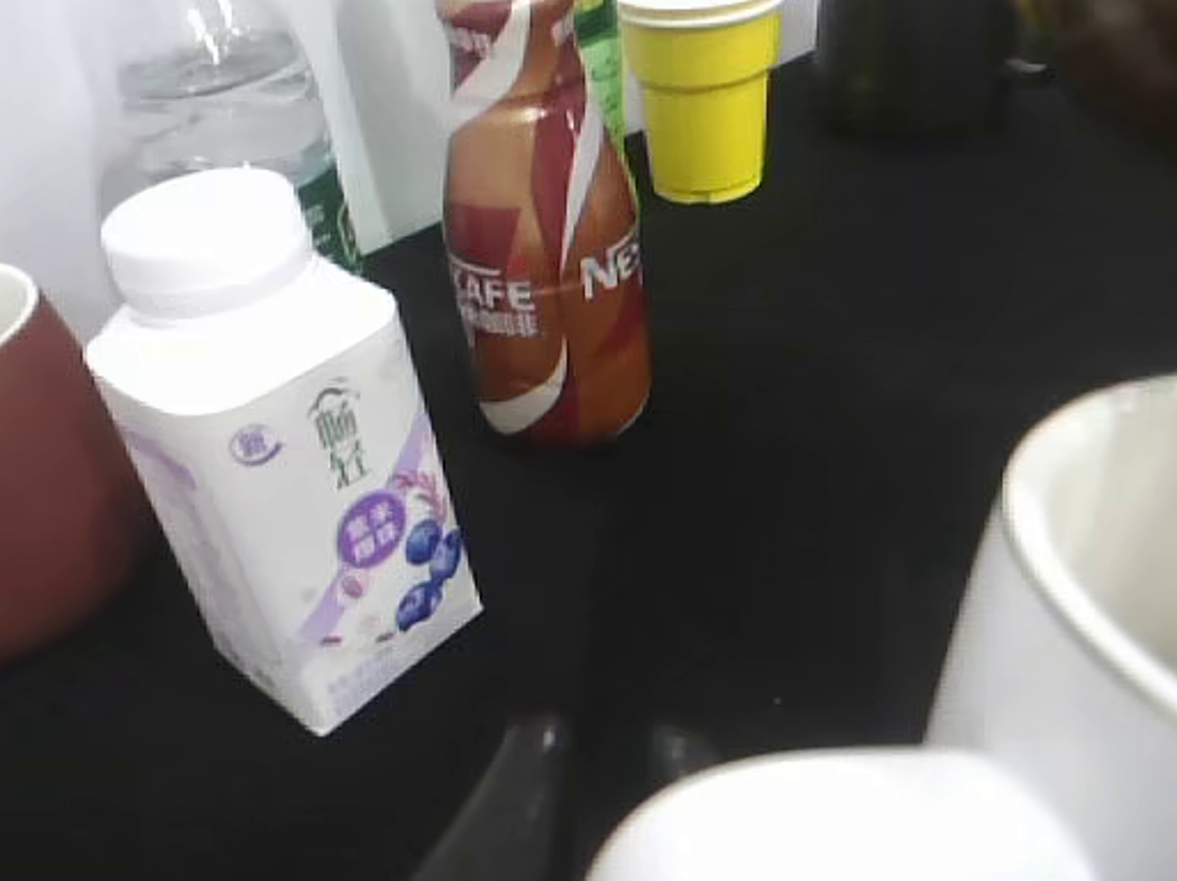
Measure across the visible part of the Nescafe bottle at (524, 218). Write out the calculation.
True size ≈ 5.7 cm
Edges: (442, 225), (639, 209)
Size in pixels = √((639 − 442)² + (225 − 209)²) = 198 px
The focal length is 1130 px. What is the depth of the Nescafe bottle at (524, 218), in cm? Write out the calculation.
Depth = focal length × true size / size in pixels = 1130 × 5.7 / 198 = 32.5 cm
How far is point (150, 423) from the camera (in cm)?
23.2
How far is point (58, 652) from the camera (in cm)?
30.1
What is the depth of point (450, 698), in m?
0.273
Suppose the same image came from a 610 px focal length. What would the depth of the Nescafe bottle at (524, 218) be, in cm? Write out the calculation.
Depth = focal length × true size / size in pixels = 610 × 5.7 / 198 = 17.6 cm
